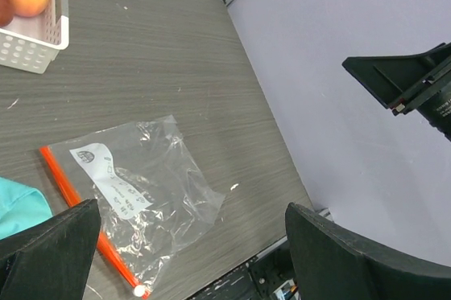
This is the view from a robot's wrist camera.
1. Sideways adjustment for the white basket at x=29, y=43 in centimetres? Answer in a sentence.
I'd say 23 cm left.
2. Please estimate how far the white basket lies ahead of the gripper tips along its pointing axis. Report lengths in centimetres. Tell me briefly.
Roughly 32 cm ahead of the tips.
